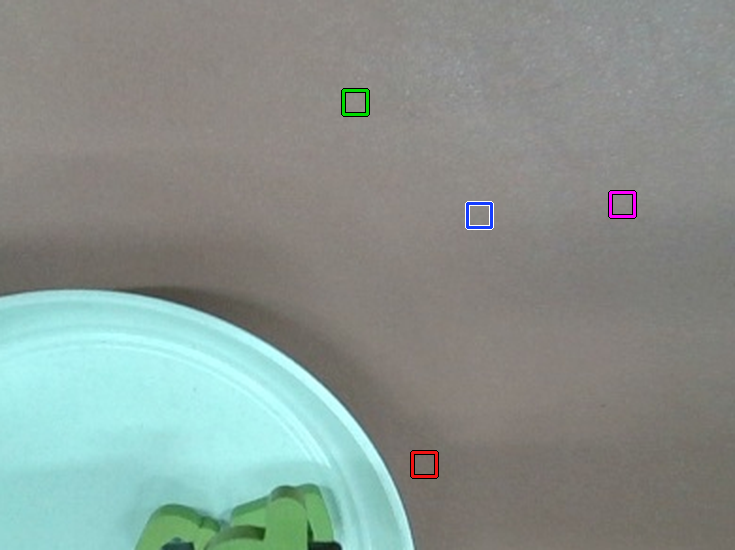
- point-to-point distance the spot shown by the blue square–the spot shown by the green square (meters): 0.053
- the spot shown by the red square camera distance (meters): 0.245
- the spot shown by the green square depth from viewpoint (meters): 0.226
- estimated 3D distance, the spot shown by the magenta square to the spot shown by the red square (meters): 0.106
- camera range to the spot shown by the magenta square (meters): 0.241
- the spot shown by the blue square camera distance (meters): 0.236
